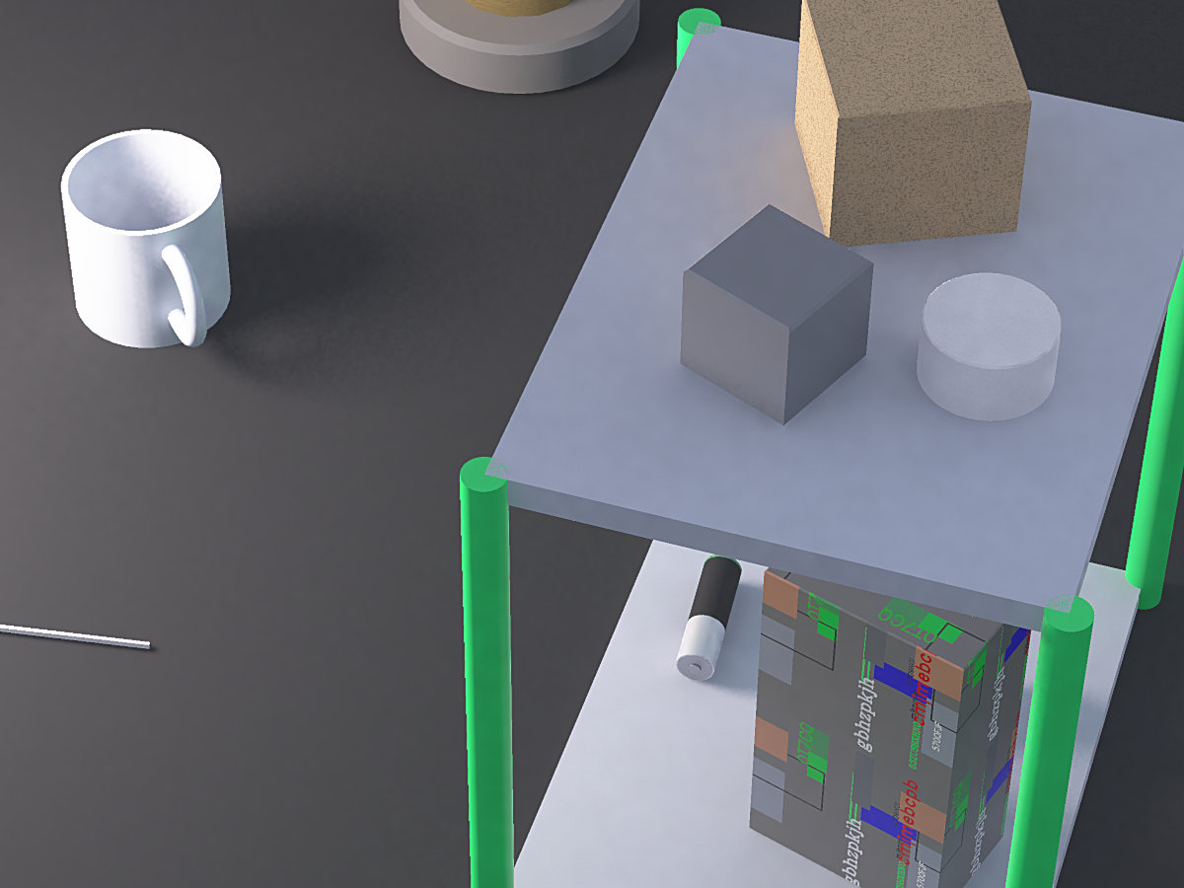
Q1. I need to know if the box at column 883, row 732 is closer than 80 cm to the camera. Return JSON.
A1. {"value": false}

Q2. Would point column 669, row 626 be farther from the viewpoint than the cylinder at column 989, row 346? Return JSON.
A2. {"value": true}

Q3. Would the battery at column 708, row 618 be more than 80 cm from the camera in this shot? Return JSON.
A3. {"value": true}

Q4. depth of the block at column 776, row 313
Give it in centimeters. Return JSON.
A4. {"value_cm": 141}

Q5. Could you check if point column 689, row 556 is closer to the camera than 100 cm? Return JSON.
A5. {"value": false}

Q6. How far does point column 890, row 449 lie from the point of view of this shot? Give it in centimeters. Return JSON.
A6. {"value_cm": 144}

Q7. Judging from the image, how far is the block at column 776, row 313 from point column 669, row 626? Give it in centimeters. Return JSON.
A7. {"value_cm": 36}

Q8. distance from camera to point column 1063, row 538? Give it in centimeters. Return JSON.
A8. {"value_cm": 140}

